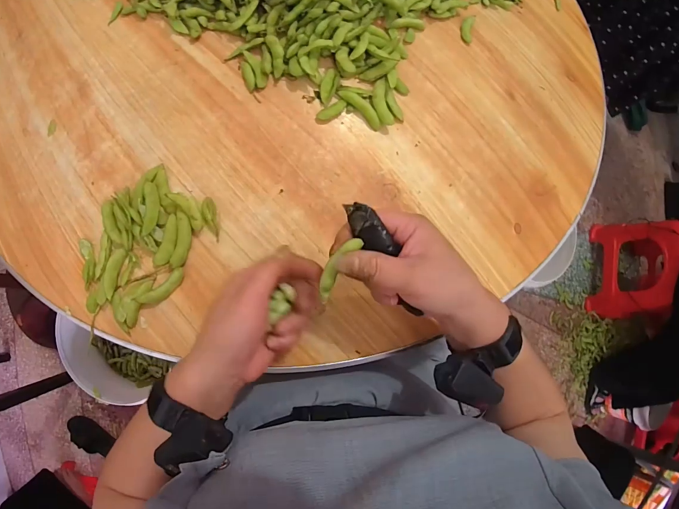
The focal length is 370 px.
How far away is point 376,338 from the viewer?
35.3cm

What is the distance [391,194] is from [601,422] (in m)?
1.72

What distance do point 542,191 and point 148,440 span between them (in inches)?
19.62

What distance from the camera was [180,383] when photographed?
0.816ft

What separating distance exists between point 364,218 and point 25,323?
1131 millimetres

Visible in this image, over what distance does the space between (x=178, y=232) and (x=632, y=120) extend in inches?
87.96

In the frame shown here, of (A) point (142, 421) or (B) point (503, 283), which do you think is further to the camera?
(B) point (503, 283)

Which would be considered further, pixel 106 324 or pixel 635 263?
pixel 635 263

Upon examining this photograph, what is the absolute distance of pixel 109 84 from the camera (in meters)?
0.32

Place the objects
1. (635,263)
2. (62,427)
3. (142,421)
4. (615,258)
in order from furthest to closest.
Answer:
(635,263) > (615,258) > (62,427) > (142,421)

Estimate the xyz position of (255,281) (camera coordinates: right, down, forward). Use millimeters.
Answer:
(-60, 20, 259)

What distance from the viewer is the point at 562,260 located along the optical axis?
93.4 centimetres

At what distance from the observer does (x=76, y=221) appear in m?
0.31

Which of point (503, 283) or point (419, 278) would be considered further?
point (503, 283)

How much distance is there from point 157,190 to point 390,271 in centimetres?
23.4

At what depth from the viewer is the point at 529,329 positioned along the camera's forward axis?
121.6 centimetres

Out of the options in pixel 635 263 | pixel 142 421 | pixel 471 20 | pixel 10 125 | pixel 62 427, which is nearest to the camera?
pixel 142 421

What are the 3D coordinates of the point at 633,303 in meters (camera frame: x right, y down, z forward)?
(1.188, 0.220, 1.098)

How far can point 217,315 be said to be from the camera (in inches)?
9.96

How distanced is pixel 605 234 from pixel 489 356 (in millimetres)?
1376

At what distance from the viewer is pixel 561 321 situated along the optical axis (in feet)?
4.13

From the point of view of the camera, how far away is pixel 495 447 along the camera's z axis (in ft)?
0.70

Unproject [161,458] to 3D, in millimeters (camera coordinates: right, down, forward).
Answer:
(-134, 164, 229)
